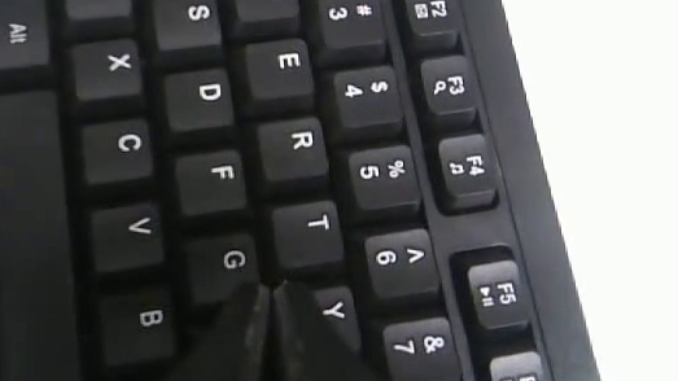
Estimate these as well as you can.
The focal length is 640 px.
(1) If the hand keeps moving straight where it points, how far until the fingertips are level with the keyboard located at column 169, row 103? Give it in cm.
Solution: ~3.8 centimeters
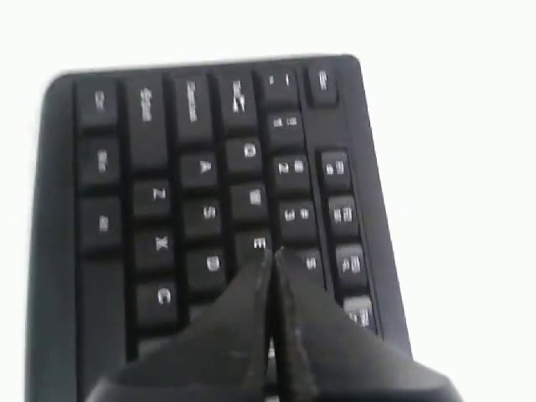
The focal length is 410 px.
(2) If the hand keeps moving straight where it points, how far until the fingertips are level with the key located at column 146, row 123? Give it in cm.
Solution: ~6.8 centimeters
